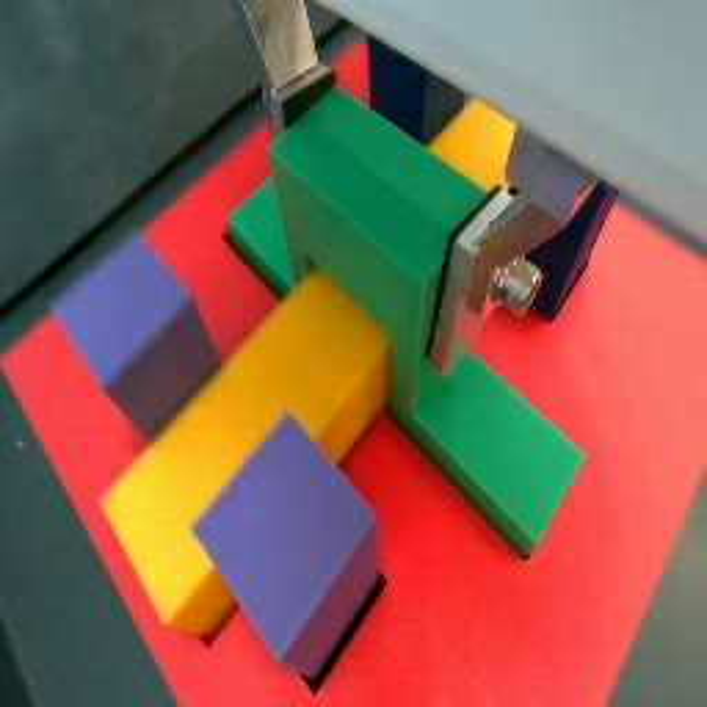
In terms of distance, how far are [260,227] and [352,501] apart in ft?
0.417

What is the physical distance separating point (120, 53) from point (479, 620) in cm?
32.1

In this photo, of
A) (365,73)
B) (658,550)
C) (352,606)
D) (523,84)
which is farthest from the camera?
(365,73)

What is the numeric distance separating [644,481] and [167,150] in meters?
0.309

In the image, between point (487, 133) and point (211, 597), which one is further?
point (487, 133)

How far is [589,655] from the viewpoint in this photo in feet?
0.418

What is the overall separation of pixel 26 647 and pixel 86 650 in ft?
0.092

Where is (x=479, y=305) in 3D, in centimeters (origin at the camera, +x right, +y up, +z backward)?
(3.5, 1.0, -11.4)

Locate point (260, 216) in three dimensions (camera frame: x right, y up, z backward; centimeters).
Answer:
(-3.8, 4.8, -19.7)

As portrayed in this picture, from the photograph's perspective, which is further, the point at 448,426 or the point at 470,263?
the point at 448,426

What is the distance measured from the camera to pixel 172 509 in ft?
0.415

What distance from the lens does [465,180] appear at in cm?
11.9

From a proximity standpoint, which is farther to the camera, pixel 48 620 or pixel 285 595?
pixel 48 620

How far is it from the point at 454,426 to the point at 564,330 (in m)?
0.061

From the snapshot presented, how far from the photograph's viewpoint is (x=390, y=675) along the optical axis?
12.9 centimetres

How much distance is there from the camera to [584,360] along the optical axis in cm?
16.7

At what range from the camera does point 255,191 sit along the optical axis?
0.203 meters

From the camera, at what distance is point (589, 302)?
0.178m

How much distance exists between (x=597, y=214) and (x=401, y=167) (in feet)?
0.226

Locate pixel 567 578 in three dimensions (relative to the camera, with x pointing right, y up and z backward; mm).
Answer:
(71, -53, -136)

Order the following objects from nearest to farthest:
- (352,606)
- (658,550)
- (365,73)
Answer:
1. (352,606)
2. (658,550)
3. (365,73)

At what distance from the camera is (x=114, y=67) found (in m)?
0.281

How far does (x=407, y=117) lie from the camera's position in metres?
0.178
